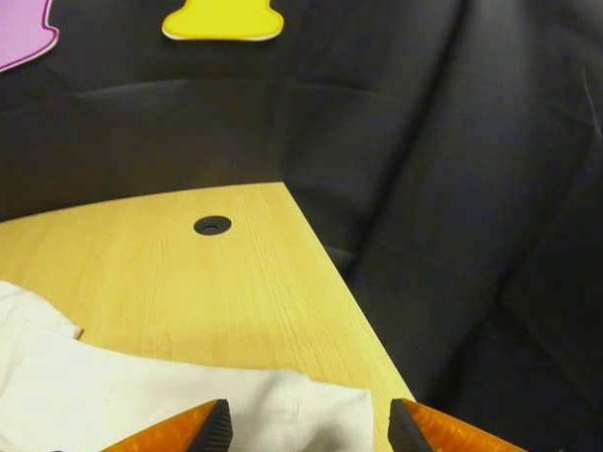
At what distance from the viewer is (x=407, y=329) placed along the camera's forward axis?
1.973 ft

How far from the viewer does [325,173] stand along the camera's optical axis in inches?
23.77

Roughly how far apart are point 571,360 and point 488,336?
0.180 m

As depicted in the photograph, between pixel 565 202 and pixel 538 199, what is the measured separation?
0.050 metres

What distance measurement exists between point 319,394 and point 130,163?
484 millimetres

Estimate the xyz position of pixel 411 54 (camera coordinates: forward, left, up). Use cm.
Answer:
(46.1, -18.5, 35.2)

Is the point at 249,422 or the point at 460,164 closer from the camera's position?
the point at 249,422

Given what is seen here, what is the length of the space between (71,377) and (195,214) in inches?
13.02

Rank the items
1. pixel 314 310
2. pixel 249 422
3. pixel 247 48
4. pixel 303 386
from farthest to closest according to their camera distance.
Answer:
pixel 247 48 → pixel 314 310 → pixel 303 386 → pixel 249 422

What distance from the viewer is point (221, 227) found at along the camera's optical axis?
44.5cm

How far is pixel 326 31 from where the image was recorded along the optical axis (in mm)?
415

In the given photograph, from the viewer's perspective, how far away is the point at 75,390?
0.180m

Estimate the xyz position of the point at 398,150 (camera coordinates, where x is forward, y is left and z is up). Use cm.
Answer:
(55.6, -17.5, 16.3)

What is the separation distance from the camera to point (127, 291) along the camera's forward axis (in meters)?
0.303

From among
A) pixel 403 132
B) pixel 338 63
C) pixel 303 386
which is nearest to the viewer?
pixel 303 386

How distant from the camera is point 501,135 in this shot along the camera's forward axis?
421 mm

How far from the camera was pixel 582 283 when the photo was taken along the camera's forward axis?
0.338m

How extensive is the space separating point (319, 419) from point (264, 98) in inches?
19.47

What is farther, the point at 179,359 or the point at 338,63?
the point at 338,63

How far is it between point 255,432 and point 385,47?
0.614 metres

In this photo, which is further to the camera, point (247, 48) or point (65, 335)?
point (247, 48)

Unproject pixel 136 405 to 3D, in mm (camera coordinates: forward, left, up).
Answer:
(183, 130, -150)

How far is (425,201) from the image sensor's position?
523mm
